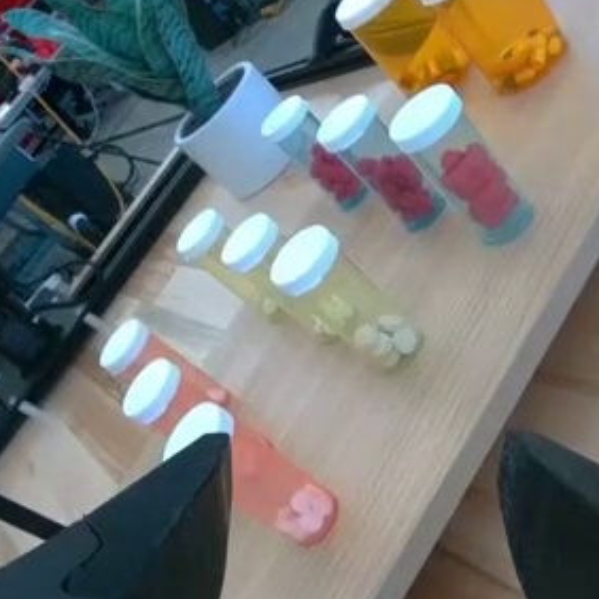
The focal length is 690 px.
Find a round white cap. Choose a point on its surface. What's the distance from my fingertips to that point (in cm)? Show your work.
Where the fingertips would meet: at (368, 462), depth ≈ 10.9 cm
Round white cap: at (151, 391), depth ≈ 26.4 cm
Forward = object depth − fingertip depth = 26.4 − 10.9 = 15.5 cm
Right of the fingertips ≈ -6.8 cm
Down from the fingertips ≈ 0.0 cm
Distance = √(forward² + right² + down²) = √(15.5² + (-6.8)² + 0.0²) = 16.9 cm
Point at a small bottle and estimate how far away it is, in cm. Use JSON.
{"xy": [434, 134], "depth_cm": 24.3}
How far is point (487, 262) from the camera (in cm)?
27.8
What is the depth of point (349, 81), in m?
0.610
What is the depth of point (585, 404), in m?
0.263
